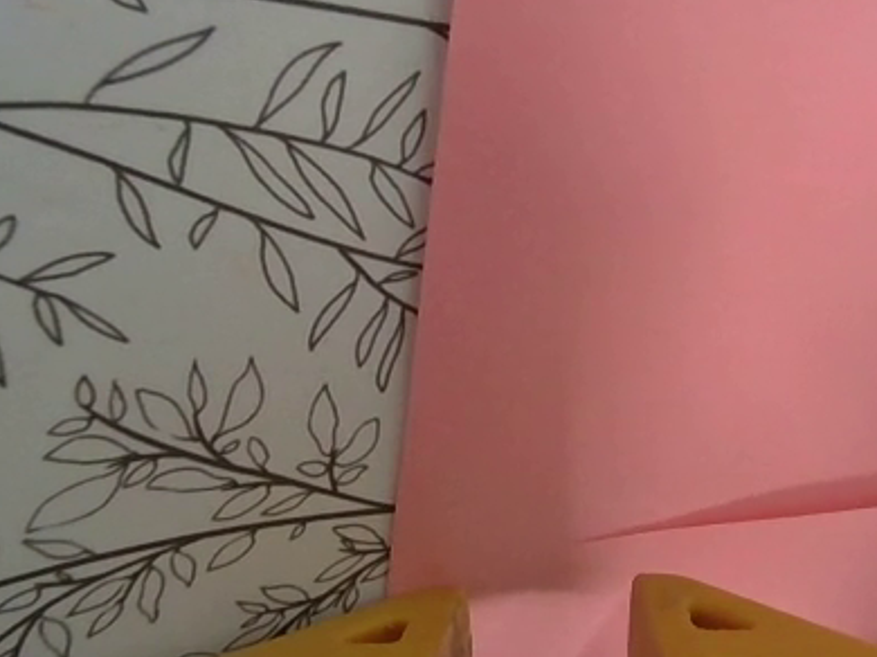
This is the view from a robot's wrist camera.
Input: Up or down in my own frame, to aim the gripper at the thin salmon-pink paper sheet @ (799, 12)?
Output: up
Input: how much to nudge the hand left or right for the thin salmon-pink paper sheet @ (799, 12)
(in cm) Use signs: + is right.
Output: +2.5
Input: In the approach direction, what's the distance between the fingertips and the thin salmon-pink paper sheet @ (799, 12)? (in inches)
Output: 0.9
